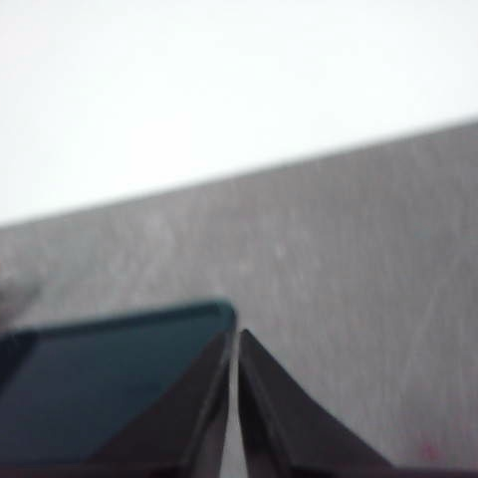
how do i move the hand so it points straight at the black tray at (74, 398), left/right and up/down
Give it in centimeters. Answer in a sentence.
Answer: I'd say 12.9 centimeters left and 18.5 centimeters down.
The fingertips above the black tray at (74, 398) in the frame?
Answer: Yes.
